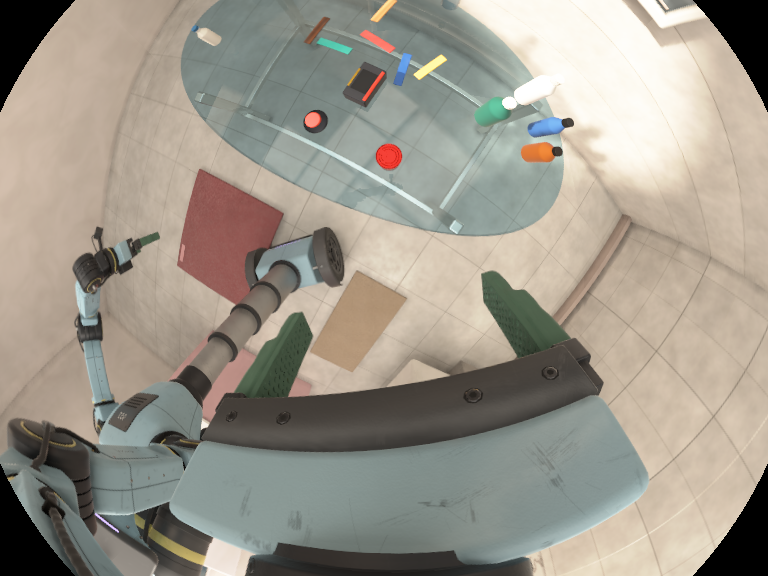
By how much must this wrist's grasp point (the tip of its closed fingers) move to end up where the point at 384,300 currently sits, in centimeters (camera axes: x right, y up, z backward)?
(-0.1, -7.4, -159.4)

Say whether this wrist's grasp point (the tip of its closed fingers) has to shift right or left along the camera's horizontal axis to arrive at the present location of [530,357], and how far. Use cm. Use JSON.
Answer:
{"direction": "right", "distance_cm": 3.4}

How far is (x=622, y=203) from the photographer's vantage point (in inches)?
50.06

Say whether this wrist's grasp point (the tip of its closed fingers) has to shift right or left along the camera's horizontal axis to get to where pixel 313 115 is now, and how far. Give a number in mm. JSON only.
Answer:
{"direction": "left", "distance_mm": 226}

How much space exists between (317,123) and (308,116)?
4.1cm

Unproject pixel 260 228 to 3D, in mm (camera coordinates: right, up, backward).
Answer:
(-829, 399, -1539)

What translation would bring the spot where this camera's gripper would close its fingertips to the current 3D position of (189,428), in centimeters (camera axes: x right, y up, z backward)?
(-45.8, -31.6, -25.3)

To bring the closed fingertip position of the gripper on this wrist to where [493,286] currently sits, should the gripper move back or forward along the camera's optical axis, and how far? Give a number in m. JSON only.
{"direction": "back", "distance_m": 0.029}

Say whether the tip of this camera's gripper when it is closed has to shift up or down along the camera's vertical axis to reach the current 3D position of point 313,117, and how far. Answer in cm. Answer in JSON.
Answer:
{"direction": "up", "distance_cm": 54.5}

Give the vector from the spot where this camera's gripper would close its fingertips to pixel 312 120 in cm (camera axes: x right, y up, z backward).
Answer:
(-22.9, 53.6, -50.4)

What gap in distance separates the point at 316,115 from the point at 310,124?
0.114 feet

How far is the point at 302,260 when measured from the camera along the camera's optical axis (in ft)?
4.163

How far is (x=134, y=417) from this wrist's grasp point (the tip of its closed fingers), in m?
0.615

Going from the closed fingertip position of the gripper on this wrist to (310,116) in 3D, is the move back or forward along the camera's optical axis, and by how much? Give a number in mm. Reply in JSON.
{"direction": "forward", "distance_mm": 498}

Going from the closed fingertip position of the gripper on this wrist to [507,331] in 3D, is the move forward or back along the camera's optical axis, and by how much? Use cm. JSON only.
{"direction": "back", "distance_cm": 4.2}

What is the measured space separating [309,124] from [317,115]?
0.126 ft

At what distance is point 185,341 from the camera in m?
2.053

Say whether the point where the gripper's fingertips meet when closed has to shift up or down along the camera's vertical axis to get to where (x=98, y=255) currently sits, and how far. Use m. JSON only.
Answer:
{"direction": "up", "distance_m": 0.085}

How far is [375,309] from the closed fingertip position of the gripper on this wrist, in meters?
1.633

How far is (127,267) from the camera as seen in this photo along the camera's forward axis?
1.308 feet
